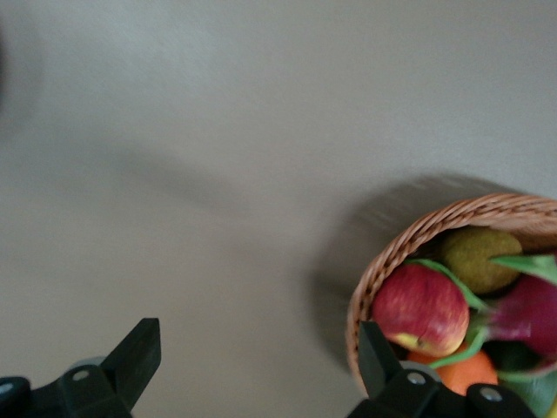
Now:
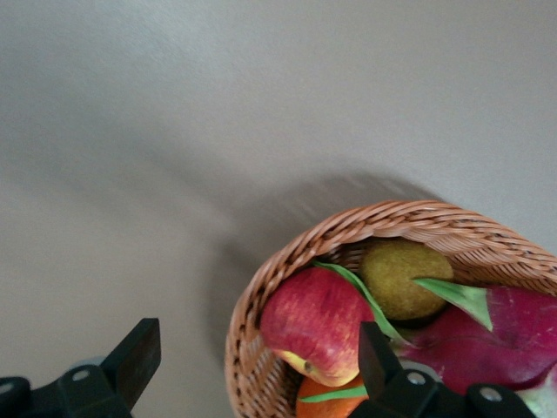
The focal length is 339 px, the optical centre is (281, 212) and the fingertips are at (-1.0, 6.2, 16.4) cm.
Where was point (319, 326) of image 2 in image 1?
[426, 310]
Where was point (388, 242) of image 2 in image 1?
[460, 232]
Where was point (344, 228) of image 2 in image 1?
[426, 230]
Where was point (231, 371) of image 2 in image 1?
[354, 357]
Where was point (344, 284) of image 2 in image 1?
[436, 274]
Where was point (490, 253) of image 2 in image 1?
[551, 225]
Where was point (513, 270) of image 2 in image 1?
out of view
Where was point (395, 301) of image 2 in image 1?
[477, 279]
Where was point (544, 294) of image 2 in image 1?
out of view
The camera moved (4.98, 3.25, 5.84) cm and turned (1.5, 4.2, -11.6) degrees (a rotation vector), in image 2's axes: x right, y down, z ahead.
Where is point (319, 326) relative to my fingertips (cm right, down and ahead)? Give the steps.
In image 1: (426, 310)
Lens distortion: small
Without the rotation = (426, 310) rotated by (-1.5, -4.2, 11.6) degrees = (376, 341)
Parallax in x = 376 - 319 = 57 px
Pixels from centre = 376 - 281 = 95 px
Depth = (focal length * move right - pixels from centre * move ahead) / parallax = (339 * 4.98 - 95 * 5.84) / 57 = (1688.22 - 554.8) / 57 = 1133.42 / 57 = 19.9 cm
Right of the camera = (x - centre x) * depth / focal length = (319 - 281) * 19.9 / 339 = 2.2 cm
Down from the camera = (y - centre y) * depth / focal length = (326 - 212) * 19.9 / 339 = 6.7 cm
Offset = (right, down, depth) - fingertips = (2.2, 6.7, 19.9) - (-1.0, 6.2, 16.4) = (3.2, 0.5, 3.5) cm
Would closing now pinch that exact spot? no
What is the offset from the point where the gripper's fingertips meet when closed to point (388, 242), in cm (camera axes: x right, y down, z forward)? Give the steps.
In image 1: (460, 232)
Lens distortion: small
Without the rotation = (460, 232) rotated by (-1.5, -4.2, 11.6) degrees = (422, 272)
Parallax in x = 422 - 388 = 34 px
Pixels from centre = 422 - 281 = 141 px
Depth = (focal length * move right - pixels from centre * move ahead) / parallax = (339 * 4.98 - 141 * 5.84) / 34 = (1688.22 - 823.44) / 34 = 864.78 / 34 = 25.4 cm
Right of the camera = (x - centre x) * depth / focal length = (388 - 281) * 25.4 / 339 = 8.0 cm
Down from the camera = (y - centre y) * depth / focal length = (242 - 212) * 25.4 / 339 = 2.2 cm
Offset = (right, down, depth) - fingertips = (8.0, 2.2, 25.4) - (-1.0, 6.2, 16.4) = (9.0, -4.0, 9.0) cm
Would closing now pinch that exact spot? no
